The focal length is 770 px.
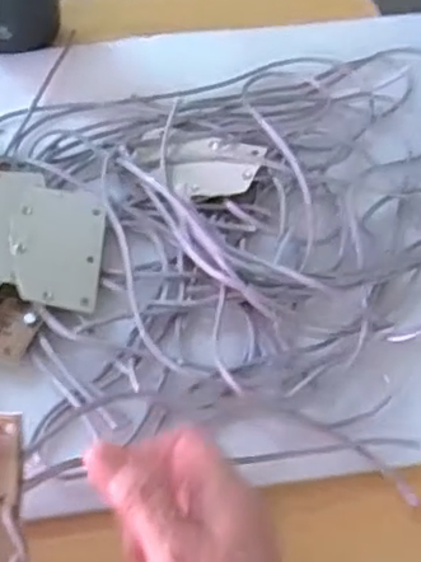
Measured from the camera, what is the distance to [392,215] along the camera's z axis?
1.682 feet

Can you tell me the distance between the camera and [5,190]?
0.47m

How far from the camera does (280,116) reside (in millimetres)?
553

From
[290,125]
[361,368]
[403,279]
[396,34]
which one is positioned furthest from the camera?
[396,34]

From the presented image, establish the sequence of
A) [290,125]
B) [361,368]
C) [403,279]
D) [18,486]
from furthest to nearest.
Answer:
[290,125], [403,279], [361,368], [18,486]

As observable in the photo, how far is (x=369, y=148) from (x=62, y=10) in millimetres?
271

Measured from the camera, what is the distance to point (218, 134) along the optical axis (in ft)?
1.75

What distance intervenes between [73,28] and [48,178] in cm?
17.8

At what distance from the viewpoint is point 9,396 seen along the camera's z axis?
1.341ft

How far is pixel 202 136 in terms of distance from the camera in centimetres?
53.0

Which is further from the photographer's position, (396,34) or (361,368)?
(396,34)

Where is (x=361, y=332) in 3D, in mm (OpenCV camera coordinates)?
(85, 30, 449)

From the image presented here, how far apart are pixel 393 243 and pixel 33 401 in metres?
0.24

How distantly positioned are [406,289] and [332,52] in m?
0.23

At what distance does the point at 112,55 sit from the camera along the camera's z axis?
1.941ft

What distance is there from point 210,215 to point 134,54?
0.562 feet

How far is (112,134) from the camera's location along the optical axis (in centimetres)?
53.3

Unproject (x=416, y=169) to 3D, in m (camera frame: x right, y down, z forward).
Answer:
(0.137, -0.074, 0.539)

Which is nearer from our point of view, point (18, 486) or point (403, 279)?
point (18, 486)

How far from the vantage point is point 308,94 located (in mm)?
572

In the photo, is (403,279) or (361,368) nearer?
(361,368)

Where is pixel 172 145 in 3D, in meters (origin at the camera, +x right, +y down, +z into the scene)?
(-0.026, -0.091, 0.525)

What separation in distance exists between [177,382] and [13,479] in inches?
5.17
